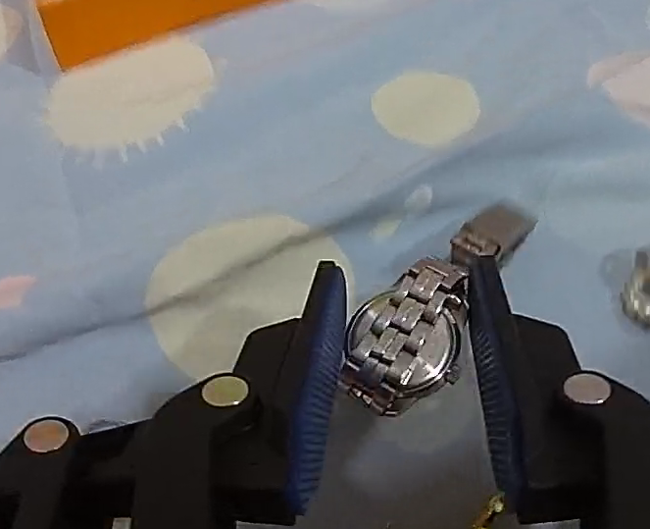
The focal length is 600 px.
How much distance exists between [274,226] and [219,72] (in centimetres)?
6.7

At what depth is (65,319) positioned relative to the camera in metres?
0.155

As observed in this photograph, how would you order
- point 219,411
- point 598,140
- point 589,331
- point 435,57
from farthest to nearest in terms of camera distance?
point 435,57
point 598,140
point 589,331
point 219,411

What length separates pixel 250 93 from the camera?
0.626 feet

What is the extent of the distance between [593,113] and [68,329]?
17.3cm

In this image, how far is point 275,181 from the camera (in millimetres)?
173

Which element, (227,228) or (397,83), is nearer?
(227,228)

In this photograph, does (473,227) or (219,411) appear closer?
(219,411)

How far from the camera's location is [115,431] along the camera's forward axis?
0.282 ft

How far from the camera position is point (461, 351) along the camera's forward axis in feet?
0.429

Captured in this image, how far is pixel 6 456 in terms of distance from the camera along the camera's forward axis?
0.072 meters

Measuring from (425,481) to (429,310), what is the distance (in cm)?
4.0

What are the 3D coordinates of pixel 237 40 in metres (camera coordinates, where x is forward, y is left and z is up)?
(0.203, 0.032, 0.078)

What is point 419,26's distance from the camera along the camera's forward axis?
0.671ft

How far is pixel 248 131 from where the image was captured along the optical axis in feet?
0.600

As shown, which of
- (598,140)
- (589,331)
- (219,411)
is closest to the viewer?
(219,411)

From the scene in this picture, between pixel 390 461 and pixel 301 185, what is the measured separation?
81 millimetres

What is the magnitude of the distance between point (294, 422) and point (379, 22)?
0.167 metres

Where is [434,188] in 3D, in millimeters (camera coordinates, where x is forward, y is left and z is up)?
(166, -31, 21)

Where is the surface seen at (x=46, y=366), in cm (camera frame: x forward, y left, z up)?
(14.9, 7.4, -3.0)

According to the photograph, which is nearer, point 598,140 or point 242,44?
point 598,140

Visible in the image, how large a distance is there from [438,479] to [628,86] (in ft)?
0.483

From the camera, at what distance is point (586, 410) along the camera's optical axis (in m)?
0.075
